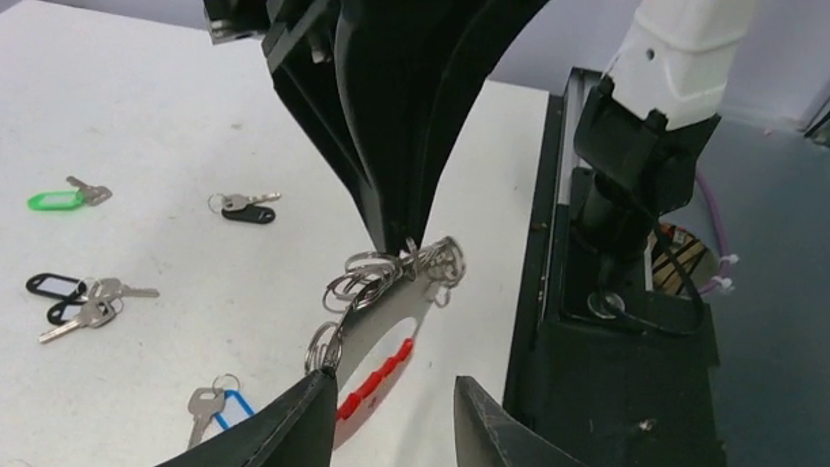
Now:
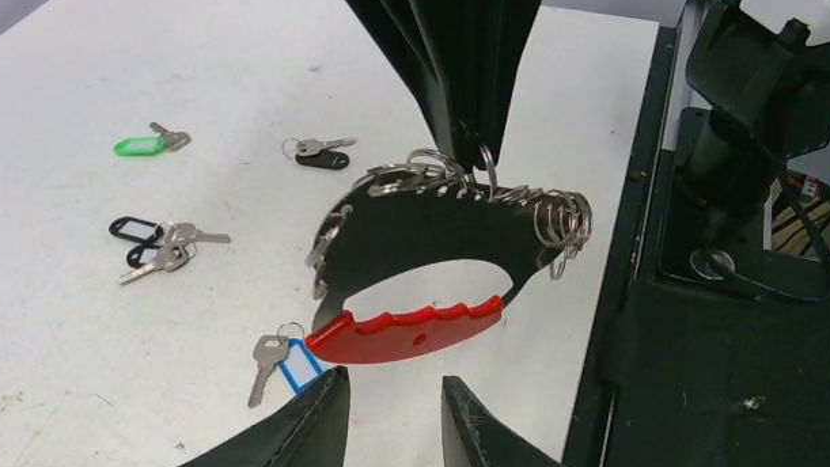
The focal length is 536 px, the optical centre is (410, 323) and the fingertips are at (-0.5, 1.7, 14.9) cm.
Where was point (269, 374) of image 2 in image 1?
[206, 426]
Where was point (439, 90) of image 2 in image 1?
[374, 199]
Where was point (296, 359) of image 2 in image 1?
[233, 410]
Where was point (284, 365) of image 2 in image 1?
[220, 417]
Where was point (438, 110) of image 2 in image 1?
[372, 212]
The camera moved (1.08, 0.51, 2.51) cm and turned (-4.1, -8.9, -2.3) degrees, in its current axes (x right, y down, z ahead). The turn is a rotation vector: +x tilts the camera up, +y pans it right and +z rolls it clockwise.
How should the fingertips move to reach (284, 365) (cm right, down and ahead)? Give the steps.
In image 1: (220, 417)
Lens distortion: small
Corrected for the turn = (220, 417) rotated by (4.1, 8.9, 2.3) degrees = (308, 369)
Shift in x = 308 - 284 = 24 px
Pixels from centre = 308 - 410 = -102 px
Depth = (focal length * move right - pixels from centre * move ahead) / shift = (536 * 1.08 - (-102) * 2.51) / 24 = (578.88 - (-256.02)) / 24 = 834.9 / 24 = 34.8 cm
Right of the camera = (x - centre x) * depth / focal length = (284 - 410) * 34.8 / 536 = -8.2 cm
Down from the camera = (y - centre y) * depth / focal length = (365 - 323) * 34.8 / 536 = 2.7 cm
Offset = (right, down, depth) - fingertips = (-8.2, 2.7, 34.8) - (-0.5, 1.7, 14.9) = (-7.7, 1.0, 19.9) cm
Between the fingers? no
